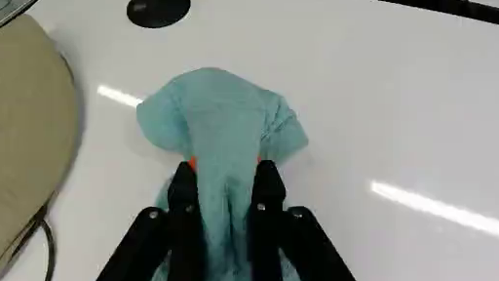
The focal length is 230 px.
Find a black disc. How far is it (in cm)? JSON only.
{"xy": [158, 6], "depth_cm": 31.4}
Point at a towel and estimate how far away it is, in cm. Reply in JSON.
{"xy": [229, 116], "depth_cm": 15.0}
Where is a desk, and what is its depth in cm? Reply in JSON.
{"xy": [370, 106], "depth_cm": 22.7}
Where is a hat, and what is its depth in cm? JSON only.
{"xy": [1, 165], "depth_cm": 19.1}
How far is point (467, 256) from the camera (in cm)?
16.3
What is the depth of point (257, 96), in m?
0.17
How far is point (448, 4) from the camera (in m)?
0.29
